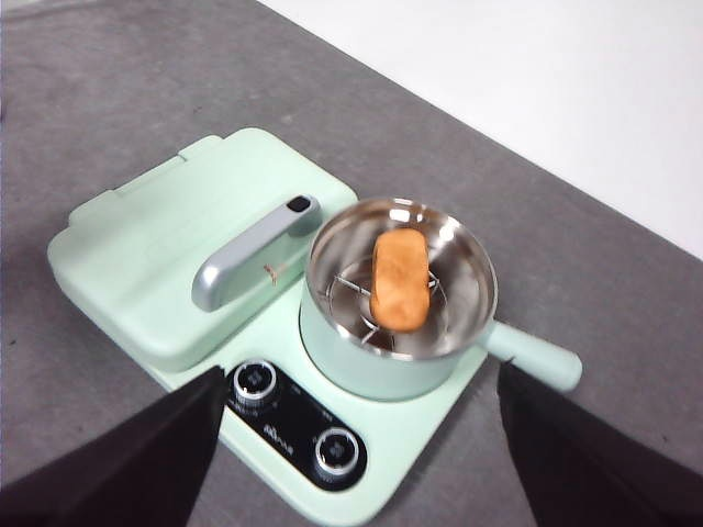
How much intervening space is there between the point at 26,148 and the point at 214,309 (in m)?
0.375

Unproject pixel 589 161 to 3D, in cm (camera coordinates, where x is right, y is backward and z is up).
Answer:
(31.9, -69.3, 13.9)

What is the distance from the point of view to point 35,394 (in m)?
0.426

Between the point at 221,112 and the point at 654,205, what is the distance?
1.982ft

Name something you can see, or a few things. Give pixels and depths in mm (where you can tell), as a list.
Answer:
- steamer (379, 368): 369 mm
- wire rack (358, 305)

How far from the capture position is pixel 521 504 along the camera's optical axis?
0.441 meters

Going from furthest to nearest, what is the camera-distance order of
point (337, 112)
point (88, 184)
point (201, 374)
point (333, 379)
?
1. point (337, 112)
2. point (88, 184)
3. point (333, 379)
4. point (201, 374)

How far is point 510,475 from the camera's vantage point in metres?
0.454

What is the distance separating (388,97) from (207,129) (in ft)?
0.930

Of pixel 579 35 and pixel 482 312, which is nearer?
pixel 482 312

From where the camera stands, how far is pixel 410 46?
2.490 ft

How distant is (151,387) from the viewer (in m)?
0.446

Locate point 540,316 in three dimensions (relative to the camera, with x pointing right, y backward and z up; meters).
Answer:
(0.206, -0.568, -0.063)

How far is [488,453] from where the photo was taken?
0.463 metres

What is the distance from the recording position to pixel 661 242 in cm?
67.8

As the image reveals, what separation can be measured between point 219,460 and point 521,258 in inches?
16.24

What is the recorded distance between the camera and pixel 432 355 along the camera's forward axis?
0.359 metres

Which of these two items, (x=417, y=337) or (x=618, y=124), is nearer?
(x=417, y=337)
